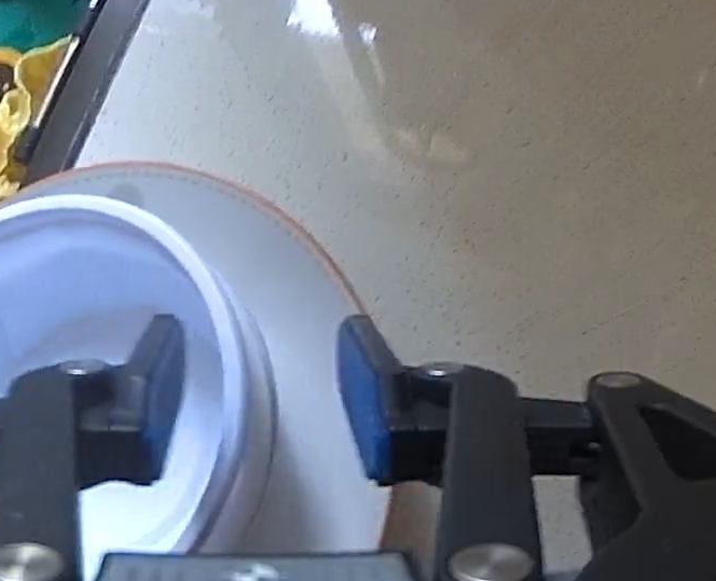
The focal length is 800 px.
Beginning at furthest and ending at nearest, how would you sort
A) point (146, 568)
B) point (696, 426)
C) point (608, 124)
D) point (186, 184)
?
point (608, 124) > point (186, 184) > point (696, 426) > point (146, 568)

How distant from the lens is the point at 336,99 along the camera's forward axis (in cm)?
29.9

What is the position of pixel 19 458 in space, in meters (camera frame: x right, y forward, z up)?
(-0.033, 0.074, -0.018)

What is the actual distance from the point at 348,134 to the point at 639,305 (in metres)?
0.123

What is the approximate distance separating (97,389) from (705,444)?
0.073m

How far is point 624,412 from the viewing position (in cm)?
9.0

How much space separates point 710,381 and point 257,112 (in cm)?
19.5

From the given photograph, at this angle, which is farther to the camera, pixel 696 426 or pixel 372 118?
pixel 372 118

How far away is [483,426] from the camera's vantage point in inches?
3.54

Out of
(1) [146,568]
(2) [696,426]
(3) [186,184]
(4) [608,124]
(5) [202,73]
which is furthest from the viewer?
(5) [202,73]

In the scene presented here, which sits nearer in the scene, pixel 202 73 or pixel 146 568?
pixel 146 568

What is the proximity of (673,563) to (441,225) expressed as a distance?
0.222 m

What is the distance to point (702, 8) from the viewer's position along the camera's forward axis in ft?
0.906

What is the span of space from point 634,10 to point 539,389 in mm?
148

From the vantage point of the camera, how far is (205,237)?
9.46 inches

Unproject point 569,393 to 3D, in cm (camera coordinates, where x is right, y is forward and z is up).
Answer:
(6.9, 25.2, -3.5)

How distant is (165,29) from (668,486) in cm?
31.0

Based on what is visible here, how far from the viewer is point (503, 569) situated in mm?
60

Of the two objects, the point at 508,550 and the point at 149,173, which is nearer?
the point at 508,550

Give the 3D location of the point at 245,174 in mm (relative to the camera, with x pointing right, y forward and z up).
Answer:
(-43, 298, 44)

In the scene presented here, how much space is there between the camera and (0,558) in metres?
0.057

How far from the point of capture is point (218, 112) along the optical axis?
1.013ft

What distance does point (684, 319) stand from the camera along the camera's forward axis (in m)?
0.250
